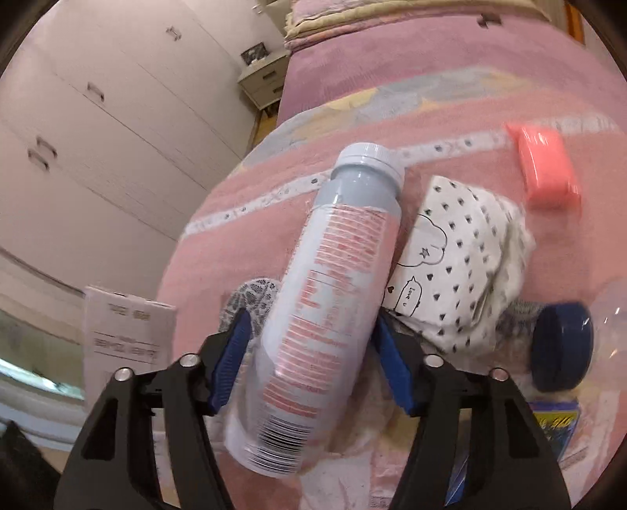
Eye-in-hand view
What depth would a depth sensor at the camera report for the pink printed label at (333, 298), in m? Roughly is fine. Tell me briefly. 0.09 m or so.
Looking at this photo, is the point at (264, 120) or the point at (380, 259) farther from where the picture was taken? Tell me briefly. the point at (264, 120)
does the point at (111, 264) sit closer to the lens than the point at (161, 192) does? Yes.
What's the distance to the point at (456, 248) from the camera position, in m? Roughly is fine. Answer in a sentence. The depth is 0.10 m.
